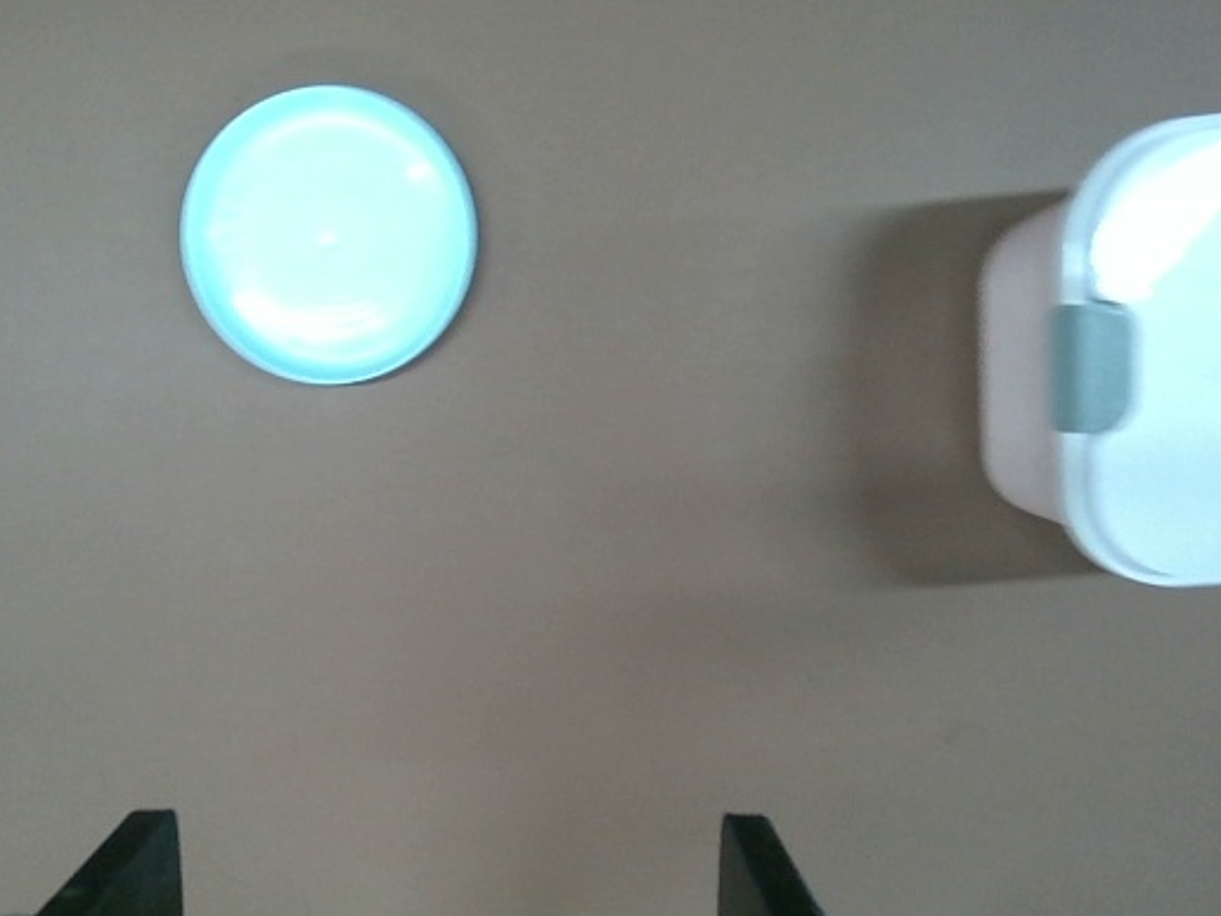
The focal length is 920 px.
Query: How wide should I open the fingers to get around the blue plate?
Result: It's about 187 mm across.
